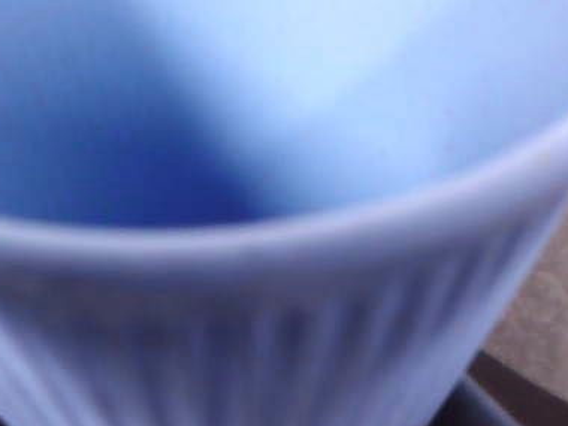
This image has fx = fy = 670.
The segment joining the cup located at (217, 207) and the spot at (141, 91) has a length of 3.0 centimetres.
Looking at the cup located at (217, 207) and the spot at (465, 425), the one further back is the cup located at (217, 207).
The distance between the lens and the spot at (393, 50) is 10.9 centimetres.
The Euclidean distance from the spot at (393, 50) to the spot at (465, 425) measures 5.7 centimetres.
